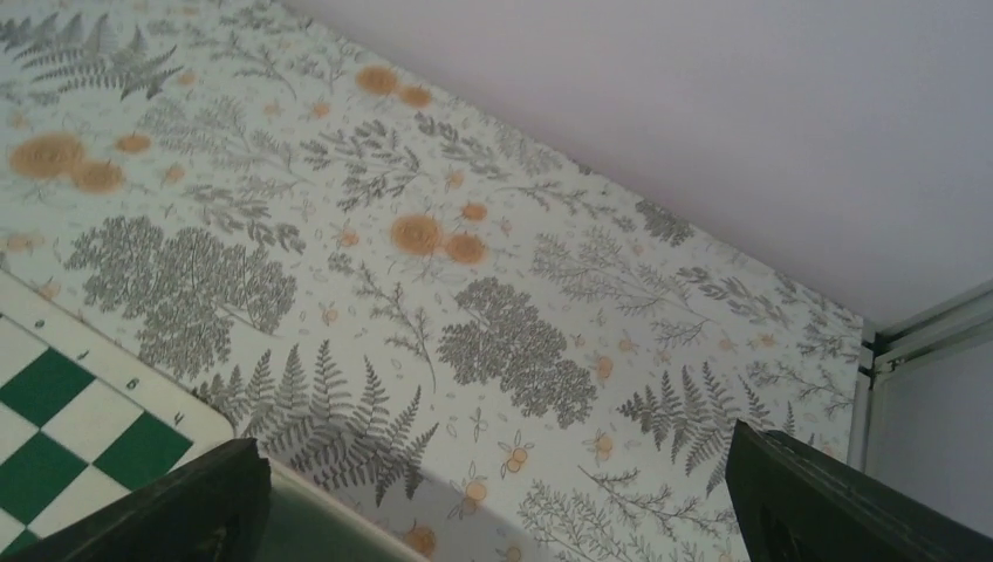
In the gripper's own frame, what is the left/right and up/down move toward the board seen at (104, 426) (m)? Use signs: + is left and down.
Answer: +0.239, +0.130
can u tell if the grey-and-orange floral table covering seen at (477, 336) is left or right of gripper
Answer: left
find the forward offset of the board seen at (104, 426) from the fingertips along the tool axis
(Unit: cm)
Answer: 15.1
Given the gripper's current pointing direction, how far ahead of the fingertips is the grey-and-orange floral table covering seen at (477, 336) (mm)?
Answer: 245
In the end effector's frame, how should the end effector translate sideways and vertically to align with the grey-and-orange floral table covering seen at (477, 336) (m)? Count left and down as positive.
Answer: +0.024, +0.121
